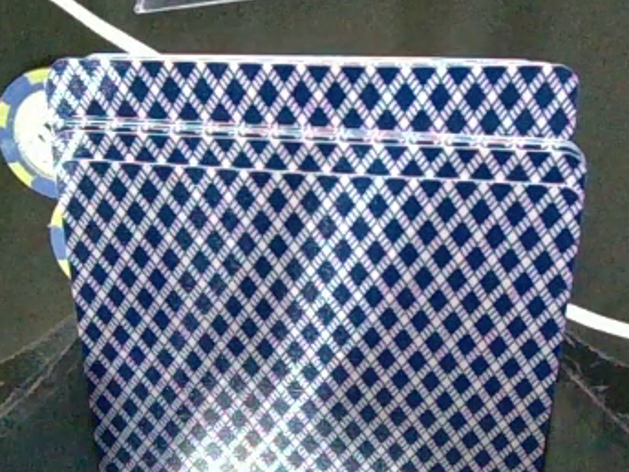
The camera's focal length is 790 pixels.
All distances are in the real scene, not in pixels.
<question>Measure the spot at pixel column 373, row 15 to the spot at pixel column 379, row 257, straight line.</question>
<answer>12.1 centimeters</answer>
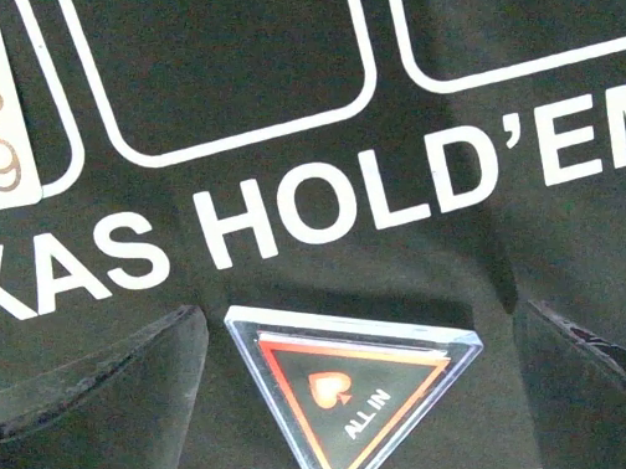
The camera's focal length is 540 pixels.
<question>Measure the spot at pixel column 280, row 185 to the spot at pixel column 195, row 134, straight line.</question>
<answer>2.5 centimeters</answer>
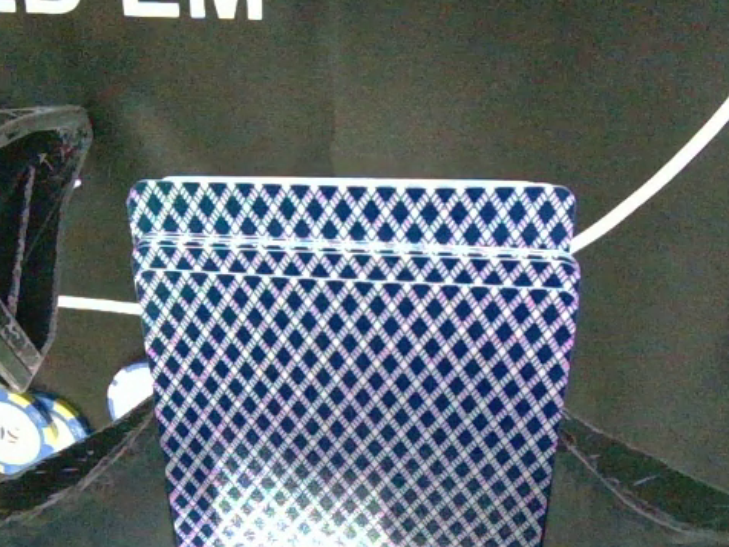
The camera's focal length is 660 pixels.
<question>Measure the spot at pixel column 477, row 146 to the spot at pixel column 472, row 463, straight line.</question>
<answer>11.6 centimeters</answer>
